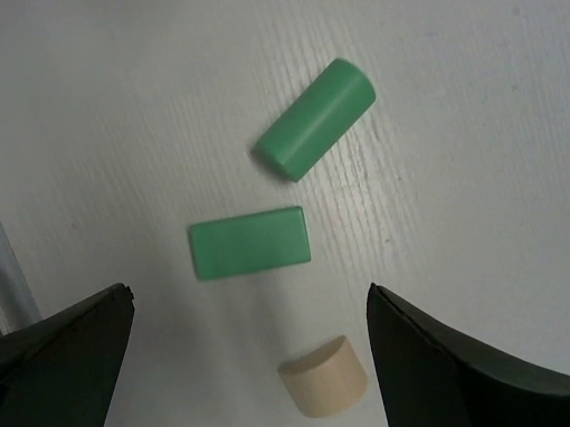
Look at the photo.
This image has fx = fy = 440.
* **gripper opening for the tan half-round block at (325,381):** 4.2 cm
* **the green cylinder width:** 2.8 cm
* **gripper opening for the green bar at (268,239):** 2.9 cm
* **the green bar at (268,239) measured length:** 6.1 cm
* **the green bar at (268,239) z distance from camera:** 23.1 cm
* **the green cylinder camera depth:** 21.1 cm
